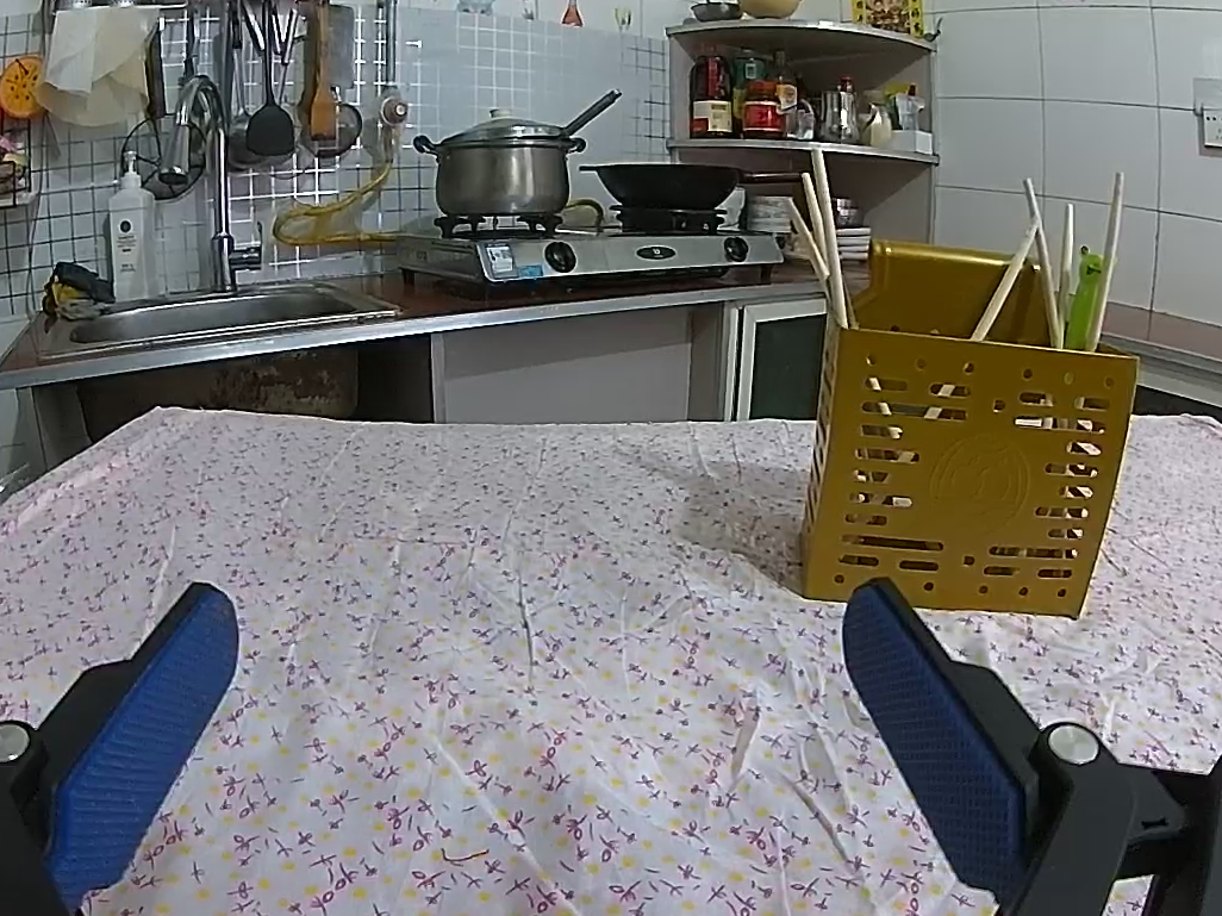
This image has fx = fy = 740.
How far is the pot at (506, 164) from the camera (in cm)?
132.6
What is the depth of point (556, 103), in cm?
171.1
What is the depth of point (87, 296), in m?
1.15
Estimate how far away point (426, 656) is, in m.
0.28
